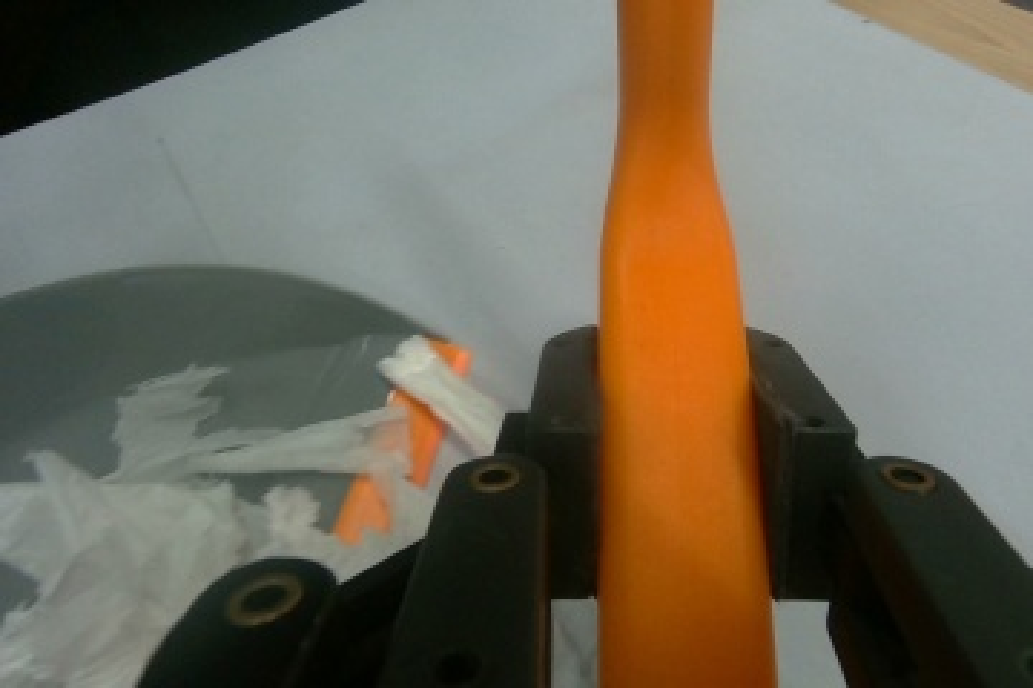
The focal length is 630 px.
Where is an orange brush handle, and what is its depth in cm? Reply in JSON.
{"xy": [687, 609], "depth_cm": 7.5}
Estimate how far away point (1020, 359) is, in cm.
18.5
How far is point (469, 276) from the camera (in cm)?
21.6
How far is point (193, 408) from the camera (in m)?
0.188
